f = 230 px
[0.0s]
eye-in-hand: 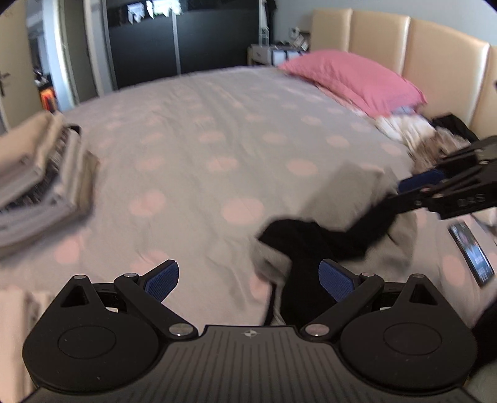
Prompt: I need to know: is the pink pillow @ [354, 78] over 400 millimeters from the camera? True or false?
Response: true

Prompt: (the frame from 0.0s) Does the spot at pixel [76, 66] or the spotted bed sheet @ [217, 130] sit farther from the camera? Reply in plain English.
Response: The spot at pixel [76, 66] is more distant.

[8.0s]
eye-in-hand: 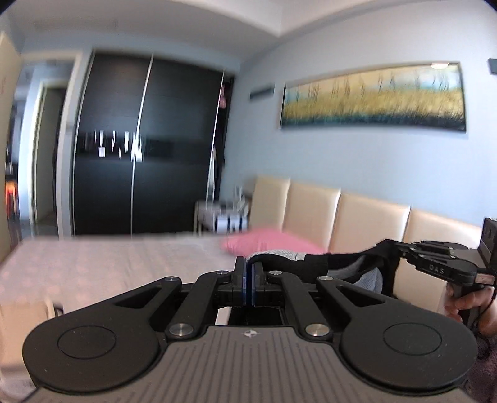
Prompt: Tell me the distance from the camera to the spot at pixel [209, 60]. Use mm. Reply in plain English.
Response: About 2277 millimeters from the camera.

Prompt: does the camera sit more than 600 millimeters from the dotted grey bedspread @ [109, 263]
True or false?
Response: true

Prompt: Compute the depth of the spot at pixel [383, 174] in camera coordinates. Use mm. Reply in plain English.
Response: Looks like 1150 millimeters.

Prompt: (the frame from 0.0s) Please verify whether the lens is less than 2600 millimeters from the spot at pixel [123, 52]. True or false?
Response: true

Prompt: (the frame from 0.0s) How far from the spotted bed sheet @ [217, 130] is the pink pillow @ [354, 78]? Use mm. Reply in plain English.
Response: Roughly 687 millimeters.

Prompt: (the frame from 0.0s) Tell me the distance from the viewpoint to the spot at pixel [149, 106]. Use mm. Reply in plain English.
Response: Close to 855 millimeters.

